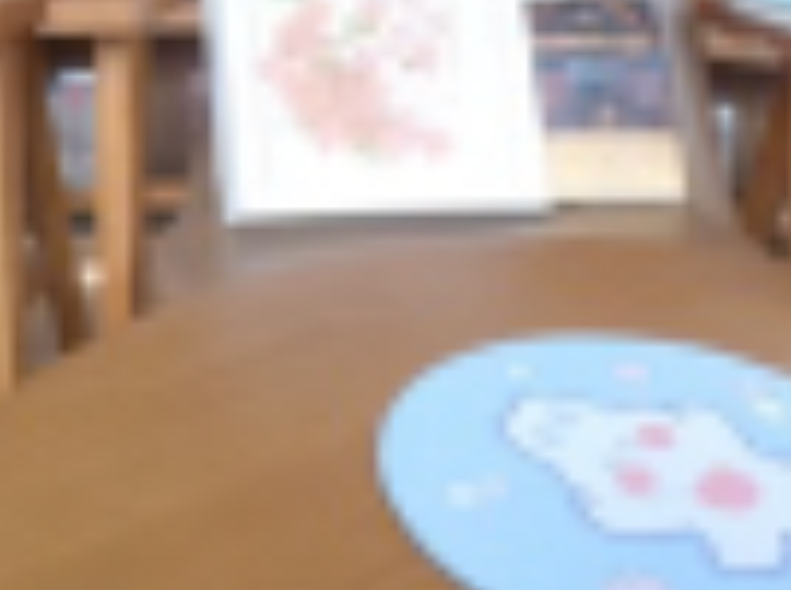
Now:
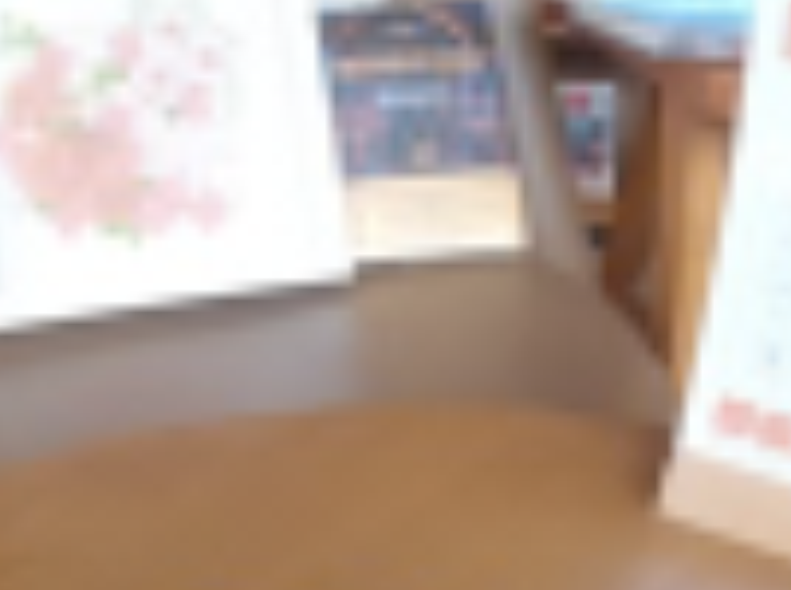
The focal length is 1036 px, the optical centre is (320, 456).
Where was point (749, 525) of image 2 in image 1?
out of view
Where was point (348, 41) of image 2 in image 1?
[543, 21]
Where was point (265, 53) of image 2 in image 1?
[481, 22]
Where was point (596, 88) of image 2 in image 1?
[723, 103]
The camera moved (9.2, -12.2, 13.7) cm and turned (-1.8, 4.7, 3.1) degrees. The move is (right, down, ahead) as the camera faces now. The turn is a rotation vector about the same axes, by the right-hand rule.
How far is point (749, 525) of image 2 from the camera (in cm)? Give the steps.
Same point in image 1: out of view, so can't triangulate
Depth ≈ 34.3 cm
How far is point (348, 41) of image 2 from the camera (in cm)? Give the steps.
Same point in image 1: (543, 21)
Lens distortion: too large to triangulate
Depth ≈ 76.5 cm
